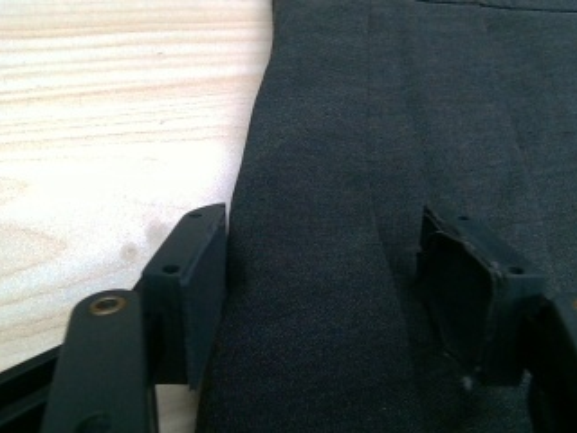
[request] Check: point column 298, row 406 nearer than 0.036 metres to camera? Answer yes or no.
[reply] No
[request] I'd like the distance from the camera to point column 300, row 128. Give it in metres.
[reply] 0.105 metres
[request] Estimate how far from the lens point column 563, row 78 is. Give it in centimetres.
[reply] 15.0 centimetres
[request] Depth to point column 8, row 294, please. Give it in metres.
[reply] 0.099 metres
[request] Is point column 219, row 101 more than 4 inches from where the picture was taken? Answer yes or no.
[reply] Yes
